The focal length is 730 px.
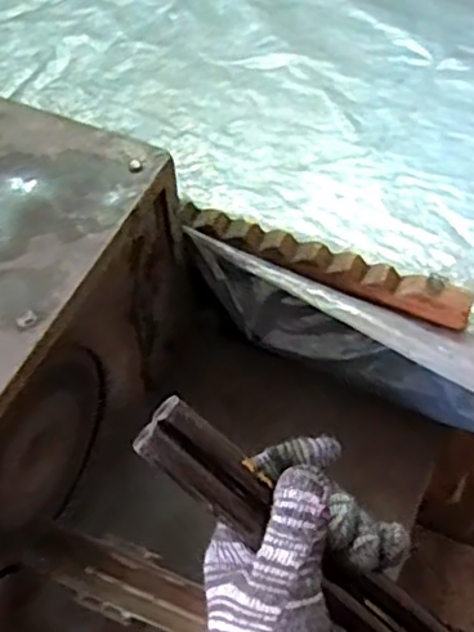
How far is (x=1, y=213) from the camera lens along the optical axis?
0.501 m

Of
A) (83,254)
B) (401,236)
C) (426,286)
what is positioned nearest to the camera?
(83,254)

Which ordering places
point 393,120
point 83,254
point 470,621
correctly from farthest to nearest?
point 470,621 > point 393,120 > point 83,254

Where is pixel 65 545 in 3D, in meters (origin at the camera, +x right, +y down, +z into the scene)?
(-0.125, 0.167, 0.531)

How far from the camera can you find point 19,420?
0.487 m

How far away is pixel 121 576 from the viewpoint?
52.4cm

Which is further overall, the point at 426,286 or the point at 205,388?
the point at 205,388

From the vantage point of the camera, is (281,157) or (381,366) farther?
(281,157)

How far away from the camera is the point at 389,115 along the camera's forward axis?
0.697 metres

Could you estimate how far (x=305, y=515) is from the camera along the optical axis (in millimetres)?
318

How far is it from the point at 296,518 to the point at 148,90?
1.670 ft

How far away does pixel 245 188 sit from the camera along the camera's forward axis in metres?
0.653

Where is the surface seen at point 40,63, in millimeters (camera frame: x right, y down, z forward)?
(-190, -244, 736)

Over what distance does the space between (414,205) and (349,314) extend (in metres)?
0.135

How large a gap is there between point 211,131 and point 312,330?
21.6 cm

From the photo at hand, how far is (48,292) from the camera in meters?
0.463

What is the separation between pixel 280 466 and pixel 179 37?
535mm

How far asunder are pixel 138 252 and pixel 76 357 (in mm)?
93

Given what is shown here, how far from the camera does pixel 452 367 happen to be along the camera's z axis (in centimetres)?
54.0

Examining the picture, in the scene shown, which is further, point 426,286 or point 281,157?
point 281,157

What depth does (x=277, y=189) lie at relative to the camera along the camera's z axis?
0.652 meters

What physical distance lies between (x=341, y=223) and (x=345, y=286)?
71 mm

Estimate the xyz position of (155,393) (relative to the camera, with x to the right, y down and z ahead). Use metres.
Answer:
(-0.075, 0.071, 0.675)
